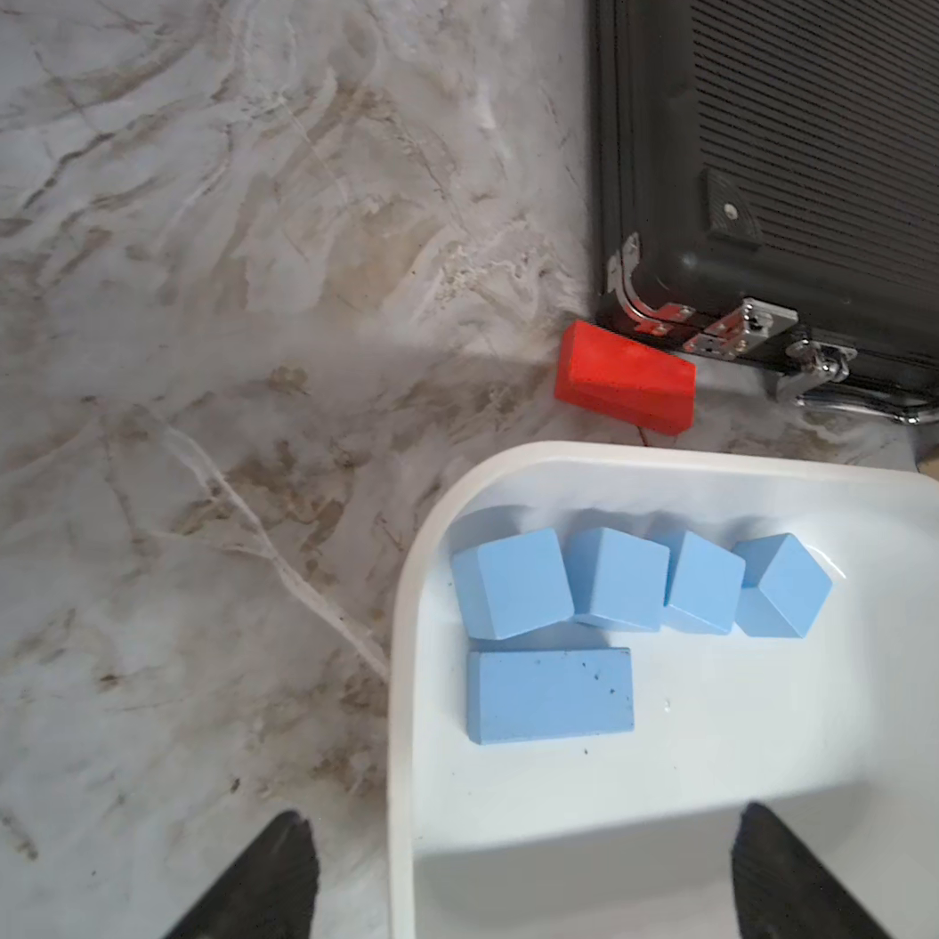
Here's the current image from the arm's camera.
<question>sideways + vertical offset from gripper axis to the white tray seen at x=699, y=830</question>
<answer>6.9 cm to the right and 13.2 cm down.</answer>
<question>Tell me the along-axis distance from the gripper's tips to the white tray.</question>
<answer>9.4 cm.</answer>
